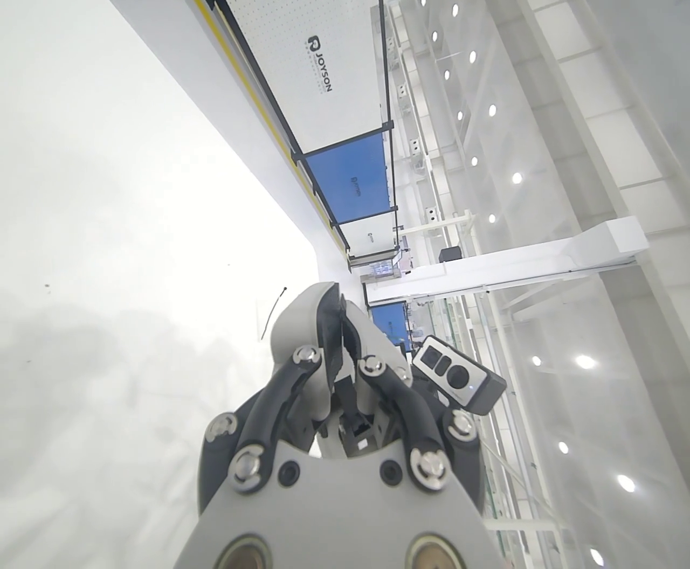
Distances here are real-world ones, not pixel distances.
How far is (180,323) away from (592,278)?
406.0 cm

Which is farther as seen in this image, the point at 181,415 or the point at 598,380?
the point at 598,380

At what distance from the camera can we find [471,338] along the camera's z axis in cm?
497.1

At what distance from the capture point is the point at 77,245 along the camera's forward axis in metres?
0.182

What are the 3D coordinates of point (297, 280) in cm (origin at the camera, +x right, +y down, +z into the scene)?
(-11.0, -5.1, 60.3)

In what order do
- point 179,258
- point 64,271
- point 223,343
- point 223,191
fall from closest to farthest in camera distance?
point 64,271
point 179,258
point 223,343
point 223,191

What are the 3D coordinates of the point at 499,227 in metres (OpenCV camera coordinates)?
(2.703, -1.265, 4.156)

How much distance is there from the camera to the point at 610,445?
107.80 inches

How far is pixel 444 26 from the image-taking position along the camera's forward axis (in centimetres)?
426.4

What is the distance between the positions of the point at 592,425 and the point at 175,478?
4.540 m

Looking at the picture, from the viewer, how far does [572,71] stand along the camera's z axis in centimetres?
251.5

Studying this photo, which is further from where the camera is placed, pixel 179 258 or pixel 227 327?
pixel 227 327

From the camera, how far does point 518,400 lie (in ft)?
13.781

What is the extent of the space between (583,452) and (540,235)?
117.48 inches

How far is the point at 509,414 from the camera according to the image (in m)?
4.302

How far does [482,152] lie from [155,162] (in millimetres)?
5442

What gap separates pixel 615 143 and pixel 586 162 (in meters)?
0.324

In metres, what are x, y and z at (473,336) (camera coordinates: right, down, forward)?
(2.686, 0.719, 4.970)

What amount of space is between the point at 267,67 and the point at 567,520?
644.7 centimetres

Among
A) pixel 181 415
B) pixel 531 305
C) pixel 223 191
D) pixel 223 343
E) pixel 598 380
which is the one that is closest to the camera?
pixel 181 415

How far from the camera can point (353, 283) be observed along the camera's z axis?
3962 millimetres

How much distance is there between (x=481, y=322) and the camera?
4.872 meters

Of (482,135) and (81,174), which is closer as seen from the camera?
(81,174)
